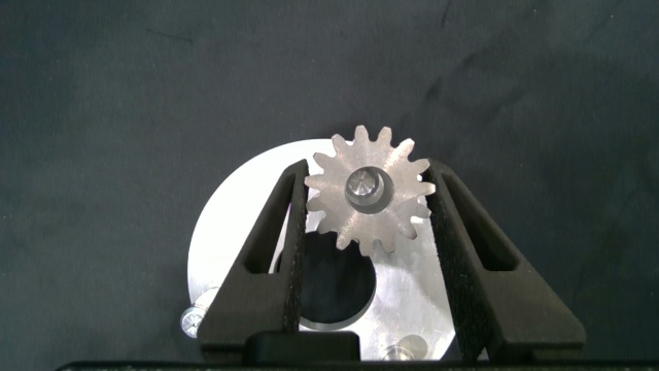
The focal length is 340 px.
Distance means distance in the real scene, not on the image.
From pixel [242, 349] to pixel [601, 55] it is 7.5 in.
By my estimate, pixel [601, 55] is 6.0 in from the camera.
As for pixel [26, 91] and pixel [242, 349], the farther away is pixel [26, 91].
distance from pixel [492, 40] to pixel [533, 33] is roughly 0.7 in
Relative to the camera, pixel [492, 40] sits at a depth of 6.1 in.
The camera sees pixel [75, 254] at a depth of 7.0 in.
